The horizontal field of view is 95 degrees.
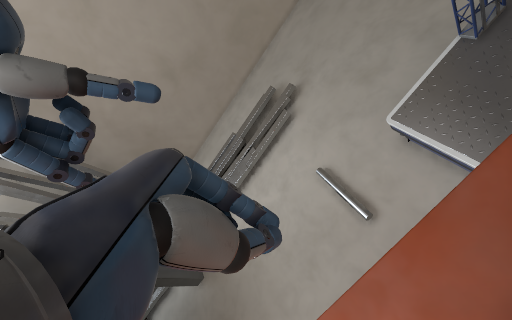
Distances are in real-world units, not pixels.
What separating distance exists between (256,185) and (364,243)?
30.30 inches

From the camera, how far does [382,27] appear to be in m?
1.295

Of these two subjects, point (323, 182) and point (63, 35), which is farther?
point (63, 35)

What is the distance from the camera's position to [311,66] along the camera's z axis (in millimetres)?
1595

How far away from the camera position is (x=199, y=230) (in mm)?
80

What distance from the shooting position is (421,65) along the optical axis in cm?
107.8

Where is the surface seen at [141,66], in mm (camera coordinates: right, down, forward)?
(-851, -695, 1745)

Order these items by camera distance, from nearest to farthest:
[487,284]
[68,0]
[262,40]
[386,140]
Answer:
[487,284] < [386,140] < [68,0] < [262,40]

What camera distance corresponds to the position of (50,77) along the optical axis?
143 millimetres

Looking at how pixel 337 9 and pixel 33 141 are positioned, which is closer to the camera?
pixel 33 141

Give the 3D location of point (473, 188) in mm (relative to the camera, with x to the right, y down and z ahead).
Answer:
(119, 16, 128)

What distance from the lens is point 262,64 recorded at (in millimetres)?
2040

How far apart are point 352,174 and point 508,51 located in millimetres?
658

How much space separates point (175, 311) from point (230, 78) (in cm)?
192.6

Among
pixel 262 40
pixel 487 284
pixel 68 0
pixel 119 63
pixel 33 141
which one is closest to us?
pixel 487 284

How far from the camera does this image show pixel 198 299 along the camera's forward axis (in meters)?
1.625

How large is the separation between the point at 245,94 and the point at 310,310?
1.651m

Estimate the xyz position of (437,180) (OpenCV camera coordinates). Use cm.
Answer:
(69.1, 7.8, 89.4)

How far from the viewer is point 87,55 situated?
1.577m

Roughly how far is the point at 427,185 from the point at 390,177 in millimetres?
135

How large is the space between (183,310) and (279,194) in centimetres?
113.9

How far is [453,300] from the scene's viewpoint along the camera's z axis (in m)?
0.119
